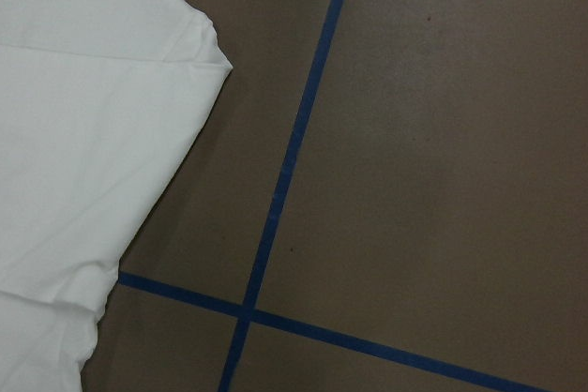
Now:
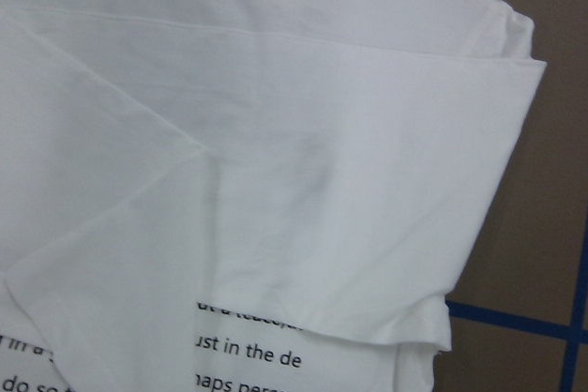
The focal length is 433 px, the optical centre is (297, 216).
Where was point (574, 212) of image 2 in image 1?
[257, 201]
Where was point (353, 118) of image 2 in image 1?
[57, 111]
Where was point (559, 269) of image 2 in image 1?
[237, 252]
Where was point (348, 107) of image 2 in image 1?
[54, 102]
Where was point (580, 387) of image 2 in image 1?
[246, 363]
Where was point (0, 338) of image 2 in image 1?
out of view
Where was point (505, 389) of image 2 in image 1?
[172, 356]
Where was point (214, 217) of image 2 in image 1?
out of view
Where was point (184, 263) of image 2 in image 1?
out of view
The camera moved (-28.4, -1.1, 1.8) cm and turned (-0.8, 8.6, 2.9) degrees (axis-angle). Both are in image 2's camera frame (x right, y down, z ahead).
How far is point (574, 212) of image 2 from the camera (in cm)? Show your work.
Match in image 1: (257, 201)
Lens distortion: small
With the camera's turn undone = (257, 201) rotated by (0.8, -8.6, -2.9) degrees = (189, 198)
Parallax in x = 189 − 574 = -385 px
Pixels from centre = 189 − 297 = -108 px
Depth = (focal length × move right − pixels from centre × move ahead) ÷ parallax = (433 × (-28.4) − (-108) × 1.8) ÷ (-385) = (-12297.2 − (-194.4)) ÷ (-385) = -12102.8 ÷ (-385) = 31.4 cm
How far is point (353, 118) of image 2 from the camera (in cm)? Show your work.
Match in image 1: (57, 111)
Lens distortion: small
With the camera's turn undone = (57, 111) rotated by (0.8, -8.6, -2.9) degrees = (-44, 109)
Parallax in x = -44 − 353 = -397 px
Pixels from centre = -44 − 297 = -341 px
Depth = (focal length × move right − pixels from centre × move ahead) ÷ parallax = (433 × (-28.4) − (-341) × 1.8) ÷ (-397) = (-12297.2 − (-613.8)) ÷ (-397) = -11683.4 ÷ (-397) = 29.4 cm
